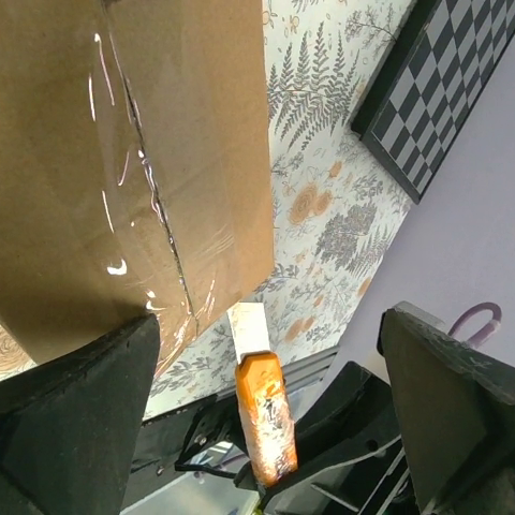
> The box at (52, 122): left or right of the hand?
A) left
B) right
A) left
